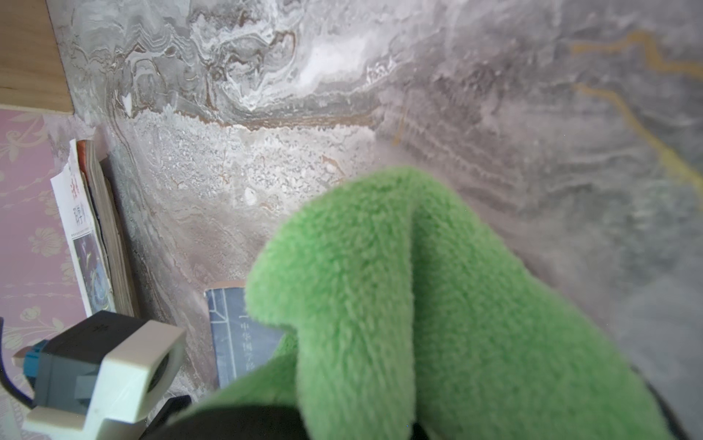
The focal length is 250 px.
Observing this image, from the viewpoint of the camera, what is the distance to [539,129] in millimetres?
72

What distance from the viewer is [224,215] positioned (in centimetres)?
16.6

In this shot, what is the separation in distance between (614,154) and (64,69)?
52.6 centimetres

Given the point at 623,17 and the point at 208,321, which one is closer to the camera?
the point at 623,17

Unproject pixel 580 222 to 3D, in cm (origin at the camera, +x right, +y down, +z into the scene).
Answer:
(6.5, 0.1, 7.0)

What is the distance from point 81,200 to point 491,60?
1.420 feet

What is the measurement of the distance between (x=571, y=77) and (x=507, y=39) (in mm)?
20

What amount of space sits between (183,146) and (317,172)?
12.8 cm

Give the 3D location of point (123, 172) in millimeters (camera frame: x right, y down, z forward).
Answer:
(-237, -44, 256)

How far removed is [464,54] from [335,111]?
0.172ft

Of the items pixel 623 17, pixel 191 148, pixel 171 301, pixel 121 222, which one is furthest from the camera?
pixel 121 222

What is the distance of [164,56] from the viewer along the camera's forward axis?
17.8 cm

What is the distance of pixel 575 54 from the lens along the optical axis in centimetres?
6.6

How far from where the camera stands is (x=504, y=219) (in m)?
0.080

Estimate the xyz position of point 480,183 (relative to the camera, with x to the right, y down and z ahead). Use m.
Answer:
(0.044, -0.010, 0.082)

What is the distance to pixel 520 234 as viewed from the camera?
0.256 ft

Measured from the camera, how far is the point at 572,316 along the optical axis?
6.7 centimetres

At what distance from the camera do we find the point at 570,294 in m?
0.073

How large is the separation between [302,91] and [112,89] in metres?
0.251

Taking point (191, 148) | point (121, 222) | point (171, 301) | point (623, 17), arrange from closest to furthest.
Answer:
point (623, 17)
point (191, 148)
point (171, 301)
point (121, 222)

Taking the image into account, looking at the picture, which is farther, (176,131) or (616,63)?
(176,131)

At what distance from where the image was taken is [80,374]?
0.113m
